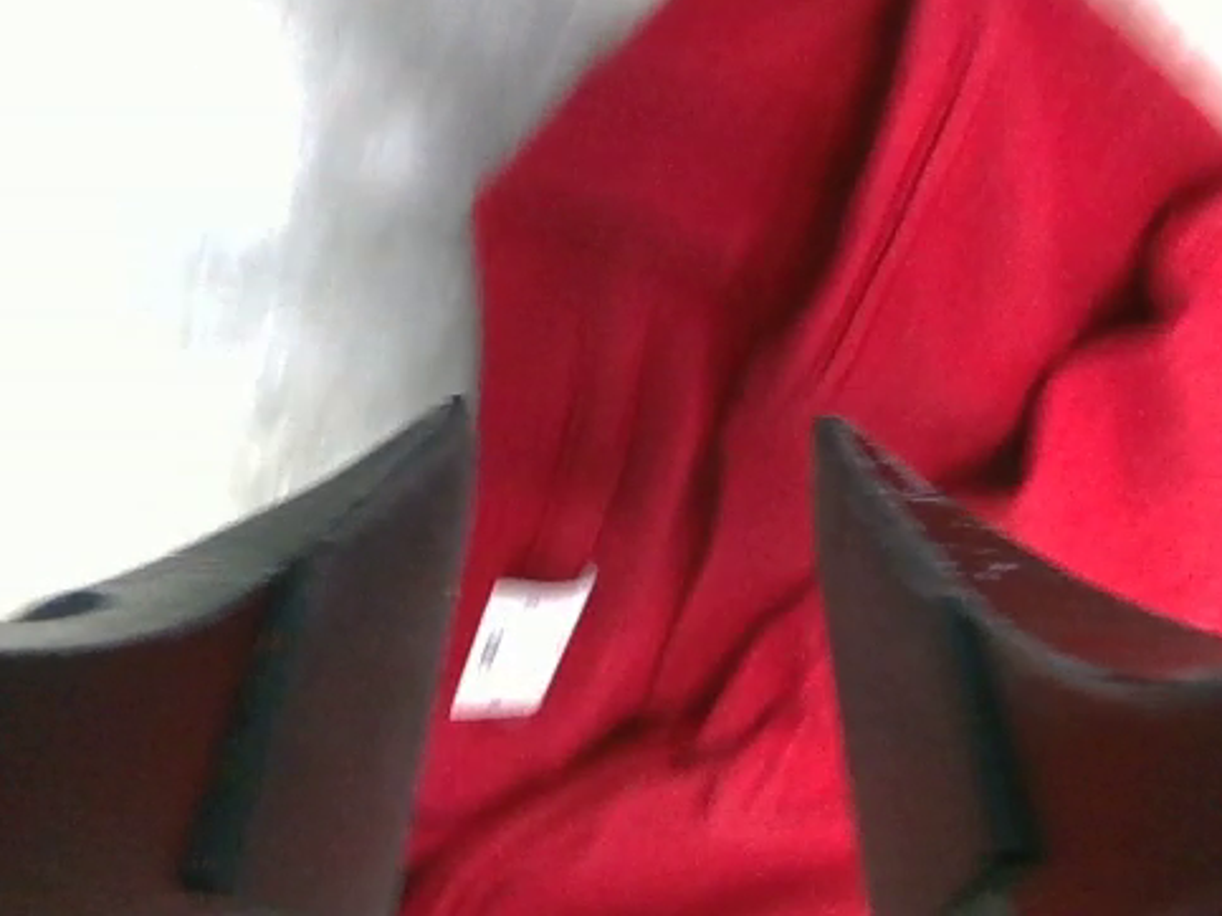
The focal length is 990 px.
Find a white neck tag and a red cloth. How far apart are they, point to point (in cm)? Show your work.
White neck tag: at (527, 623), depth: about 18.7 cm
Red cloth: at (876, 183), depth: about 15.1 cm
Offset across the image: about 9.8 cm
Depth offset = 18.7 - 15.1 = 3.6 cm
Straight-line distance = sqrt(offset across the image^2 + depth offset^2) = sqrt(9.8^2 + 3.6^2) = 10.4 cm
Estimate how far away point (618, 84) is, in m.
0.141
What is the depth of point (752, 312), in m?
0.163
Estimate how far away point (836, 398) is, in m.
0.175
